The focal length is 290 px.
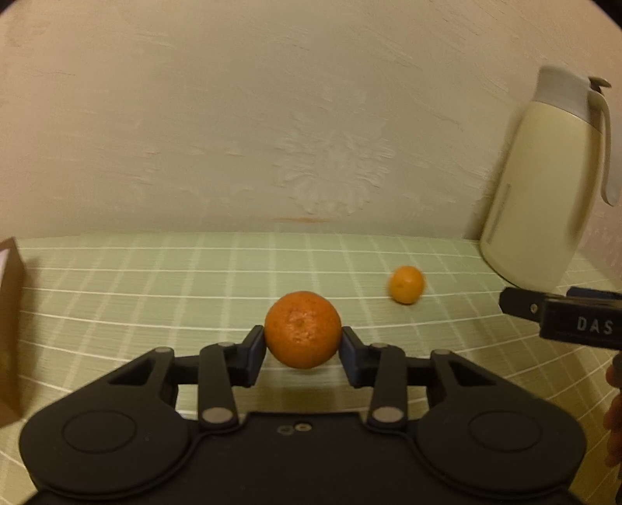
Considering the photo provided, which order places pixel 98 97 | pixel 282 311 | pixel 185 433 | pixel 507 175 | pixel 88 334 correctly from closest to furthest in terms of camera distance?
1. pixel 185 433
2. pixel 282 311
3. pixel 88 334
4. pixel 98 97
5. pixel 507 175

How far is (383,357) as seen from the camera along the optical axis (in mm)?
94

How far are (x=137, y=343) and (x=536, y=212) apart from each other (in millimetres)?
391

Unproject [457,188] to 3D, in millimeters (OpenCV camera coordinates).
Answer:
(204, -101, 340)

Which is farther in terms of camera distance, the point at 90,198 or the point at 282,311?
the point at 90,198

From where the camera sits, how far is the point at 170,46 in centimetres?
20.8

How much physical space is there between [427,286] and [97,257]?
13.51 inches

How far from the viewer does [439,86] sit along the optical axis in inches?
10.29

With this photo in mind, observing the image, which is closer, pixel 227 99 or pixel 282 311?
pixel 282 311

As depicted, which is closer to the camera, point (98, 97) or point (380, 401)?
point (380, 401)

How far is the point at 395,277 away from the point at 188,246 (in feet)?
0.668

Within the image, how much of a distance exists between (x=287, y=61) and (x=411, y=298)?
25.6 centimetres

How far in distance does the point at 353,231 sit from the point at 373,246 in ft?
0.175

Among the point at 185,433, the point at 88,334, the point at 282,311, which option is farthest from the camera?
the point at 88,334

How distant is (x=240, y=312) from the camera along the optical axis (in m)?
0.218

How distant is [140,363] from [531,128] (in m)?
0.381

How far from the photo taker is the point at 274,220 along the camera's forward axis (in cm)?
34.0

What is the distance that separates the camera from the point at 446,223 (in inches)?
14.51

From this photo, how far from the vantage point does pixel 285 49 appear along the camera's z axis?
0.230 metres

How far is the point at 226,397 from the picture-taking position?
69 millimetres

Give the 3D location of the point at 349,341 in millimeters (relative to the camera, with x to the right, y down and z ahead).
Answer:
(20, 34, 126)

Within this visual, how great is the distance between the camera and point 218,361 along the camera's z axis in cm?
9.0

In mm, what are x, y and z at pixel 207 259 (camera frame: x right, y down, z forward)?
(-94, -4, 266)
